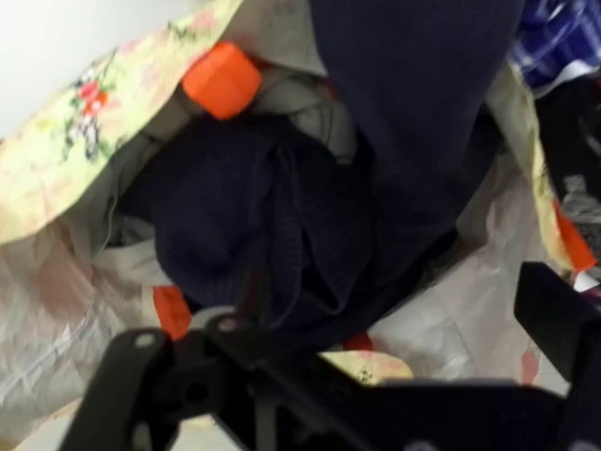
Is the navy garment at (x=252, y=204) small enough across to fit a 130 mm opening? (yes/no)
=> No.
